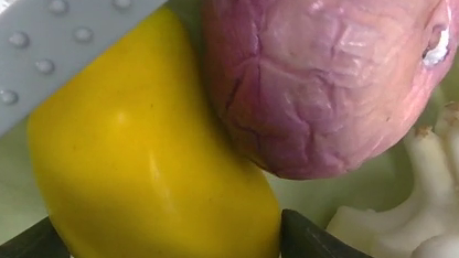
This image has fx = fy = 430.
<question>Current distance from fingertips to the yellow fruit?
(1) 164 millimetres (2) 303 millimetres (3) 48 millimetres (4) 89 millimetres</question>
<answer>(3) 48 millimetres</answer>
